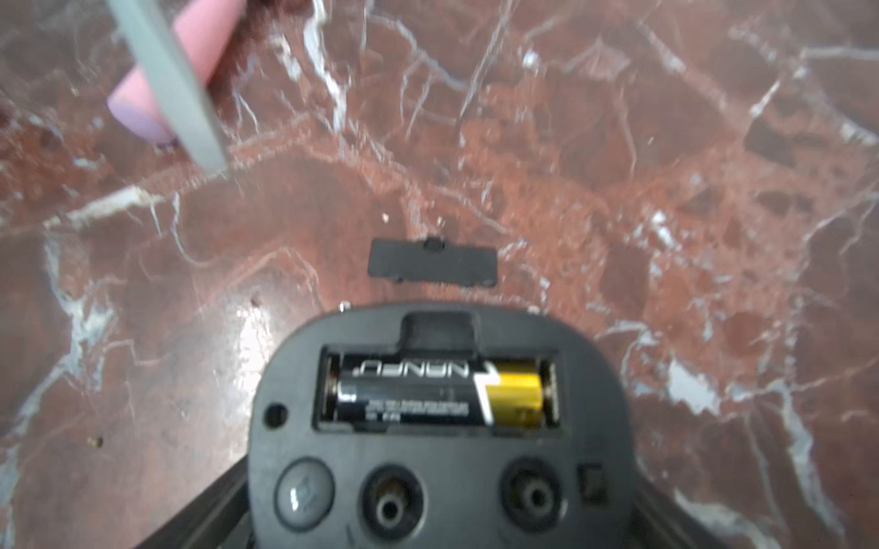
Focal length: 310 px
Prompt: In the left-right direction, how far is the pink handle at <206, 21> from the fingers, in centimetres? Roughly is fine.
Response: left by 12 cm

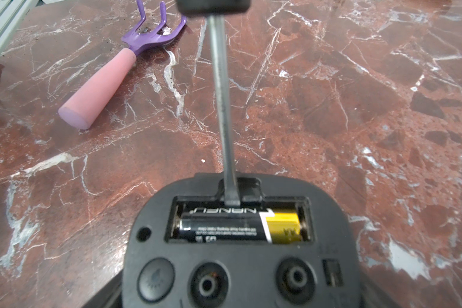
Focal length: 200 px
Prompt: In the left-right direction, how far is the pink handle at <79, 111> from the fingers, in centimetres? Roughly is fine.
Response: left by 14 cm

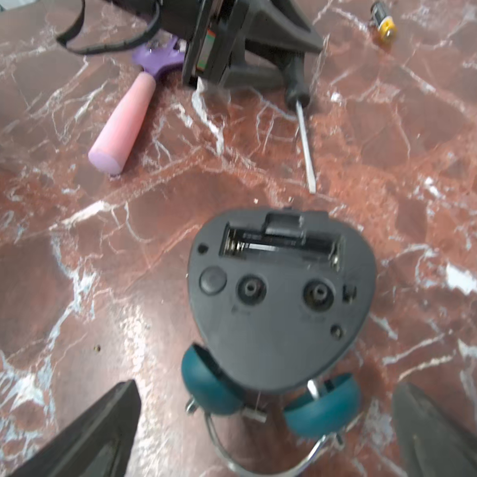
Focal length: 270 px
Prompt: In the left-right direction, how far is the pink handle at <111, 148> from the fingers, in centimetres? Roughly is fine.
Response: left by 12 cm

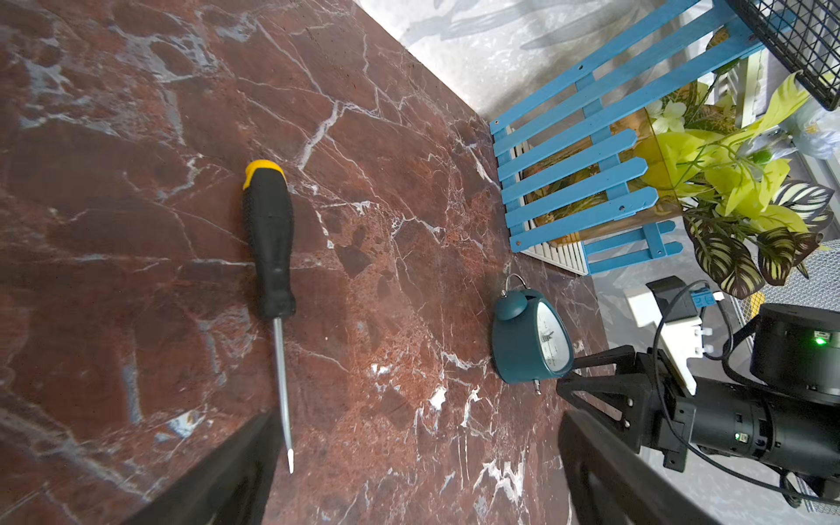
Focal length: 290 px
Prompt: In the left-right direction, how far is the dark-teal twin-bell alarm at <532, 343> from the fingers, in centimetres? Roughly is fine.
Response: right by 11 cm

